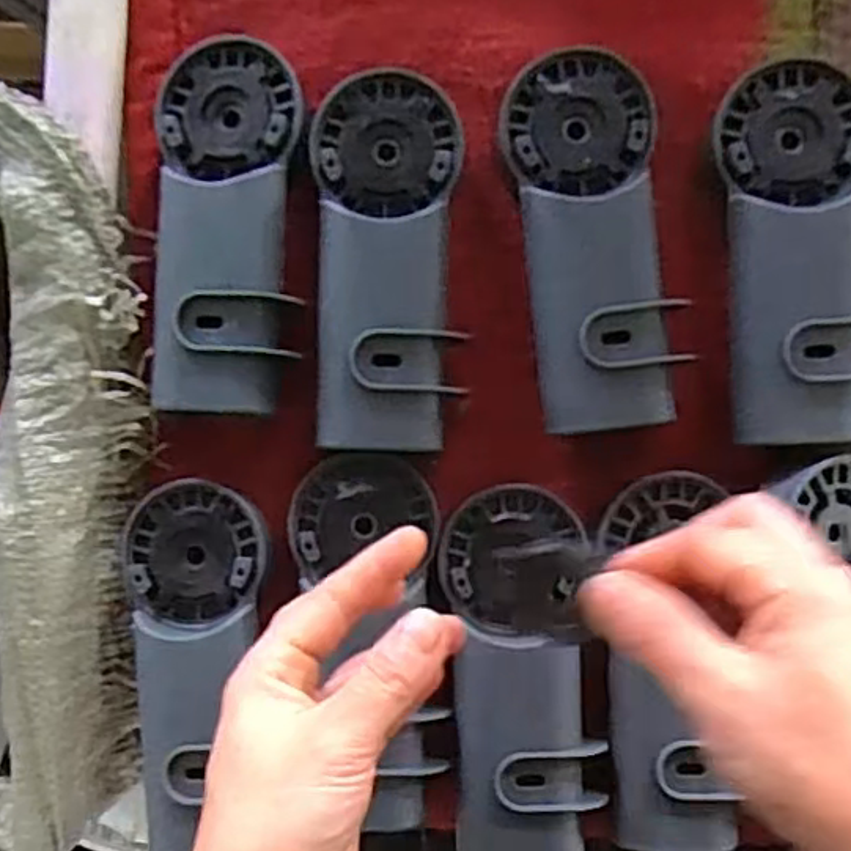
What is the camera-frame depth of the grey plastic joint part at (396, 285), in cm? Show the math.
Edge pixels: (386, 69), (386, 453)
True size parallel to the image plane: about 16.7 cm
Size in pixels = 453 - 69 = 384 px
Focal length: about 920 px
Depth = focal length * true size / size in pixels = 920 * 16.7 / 384 = 40.0 cm
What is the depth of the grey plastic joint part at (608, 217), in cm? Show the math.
Edge pixels: (566, 48), (630, 430)
True size parallel to the image plane: about 16.7 cm
Size in pixels = sqrt((630 - 566)^2 + (430 - 48)^2) = 387 px
Depth = focal length * true size / size in pixels = 920 * 16.7 / 387 = 39.7 cm
